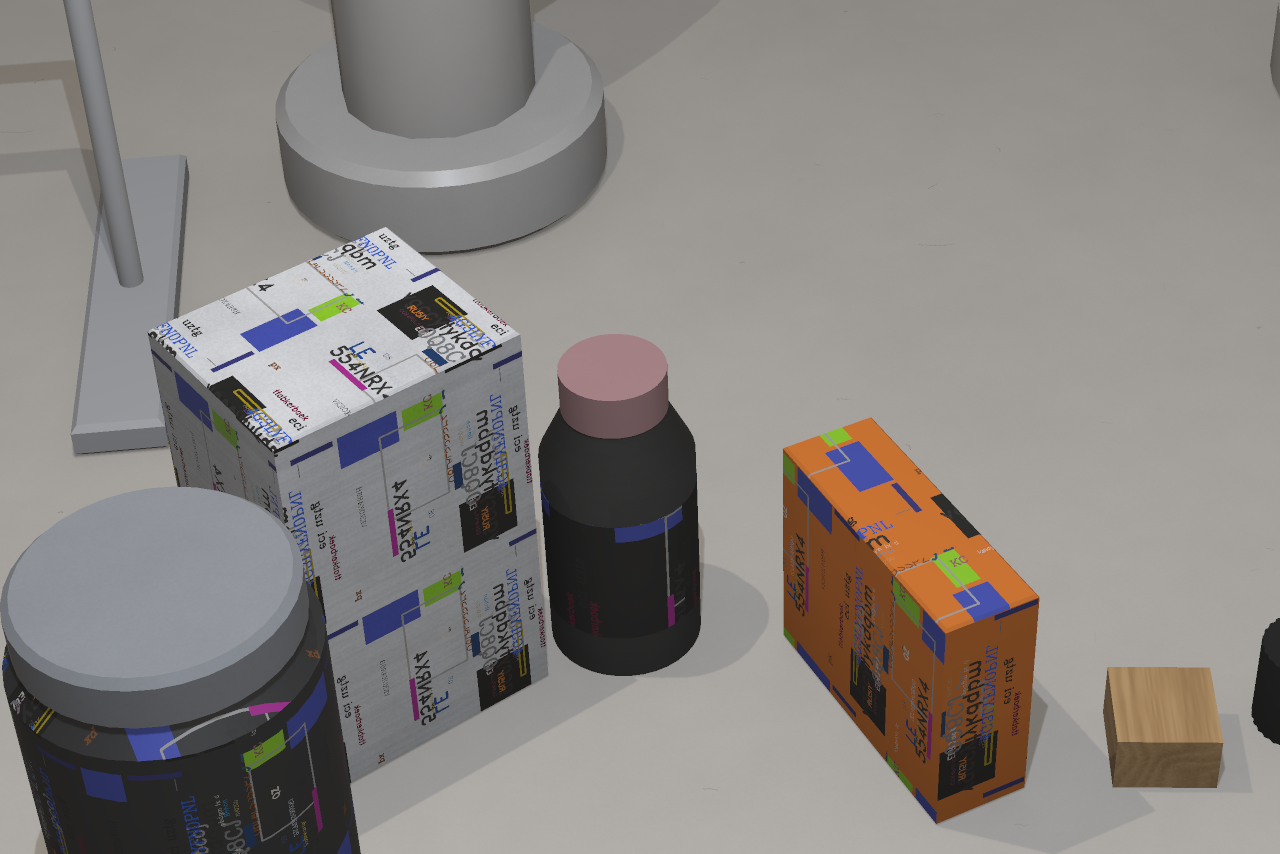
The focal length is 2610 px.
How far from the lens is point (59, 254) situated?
36.67 inches

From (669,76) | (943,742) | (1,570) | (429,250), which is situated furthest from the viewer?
(669,76)

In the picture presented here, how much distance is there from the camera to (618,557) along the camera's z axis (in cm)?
72.5

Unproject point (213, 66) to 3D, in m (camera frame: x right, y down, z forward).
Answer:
(-0.168, -0.142, 1.029)

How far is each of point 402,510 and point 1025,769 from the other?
7.20 inches

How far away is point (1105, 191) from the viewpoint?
3.077ft

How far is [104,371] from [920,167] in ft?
0.999

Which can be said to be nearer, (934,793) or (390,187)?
(934,793)

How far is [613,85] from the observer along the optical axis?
1.007 m

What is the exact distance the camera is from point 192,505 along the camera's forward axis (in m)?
0.593

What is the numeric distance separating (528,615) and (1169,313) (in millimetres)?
270

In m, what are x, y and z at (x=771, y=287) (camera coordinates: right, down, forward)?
(0.045, -0.048, 0.900)

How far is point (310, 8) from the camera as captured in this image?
1062mm

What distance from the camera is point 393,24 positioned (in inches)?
35.02

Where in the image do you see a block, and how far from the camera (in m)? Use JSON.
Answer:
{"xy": [1162, 727], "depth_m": 0.706}

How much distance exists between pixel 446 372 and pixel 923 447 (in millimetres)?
215

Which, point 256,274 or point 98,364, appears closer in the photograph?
point 98,364

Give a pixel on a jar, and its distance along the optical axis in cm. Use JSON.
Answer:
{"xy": [175, 682], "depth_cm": 55.0}

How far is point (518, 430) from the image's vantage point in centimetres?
69.5
